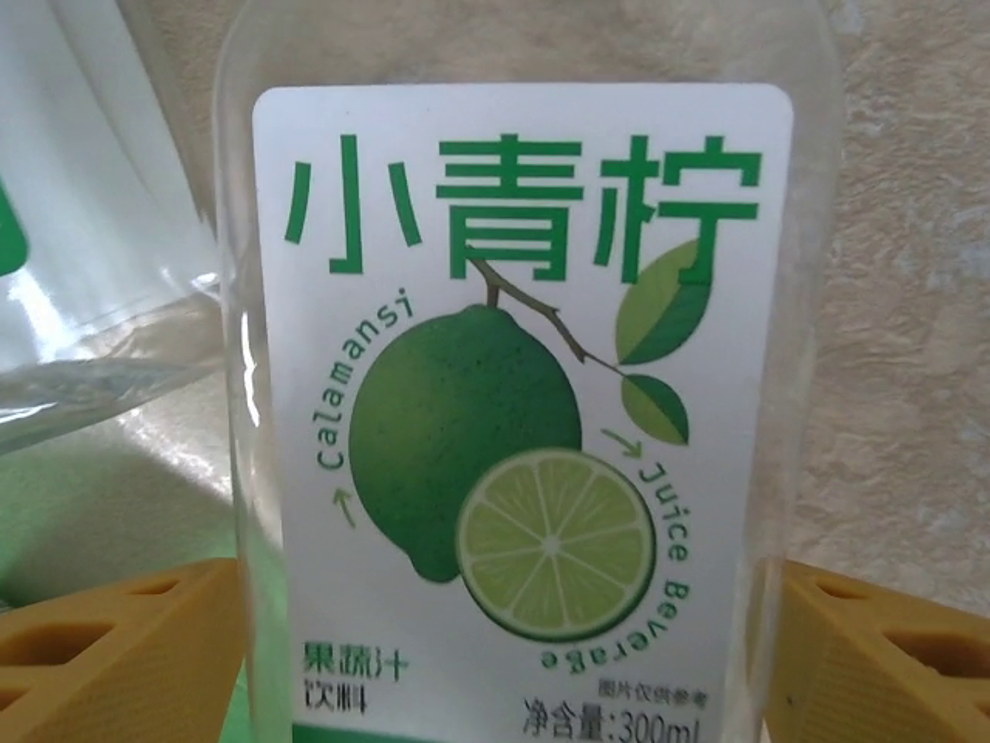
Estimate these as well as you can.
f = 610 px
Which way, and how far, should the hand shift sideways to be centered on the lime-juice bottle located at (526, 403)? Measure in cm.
right: 0.3 centimetres
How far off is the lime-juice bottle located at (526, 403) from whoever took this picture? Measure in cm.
about 6.5 centimetres
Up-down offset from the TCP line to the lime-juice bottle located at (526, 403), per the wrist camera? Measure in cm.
up: 4.0 centimetres
